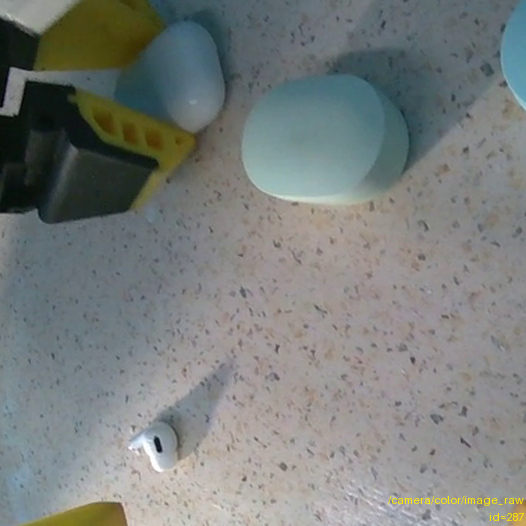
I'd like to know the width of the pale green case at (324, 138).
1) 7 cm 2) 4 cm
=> 2
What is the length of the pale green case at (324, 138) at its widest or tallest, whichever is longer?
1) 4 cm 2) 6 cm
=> 2
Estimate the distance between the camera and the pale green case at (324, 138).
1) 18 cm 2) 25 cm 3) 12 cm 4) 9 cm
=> 1
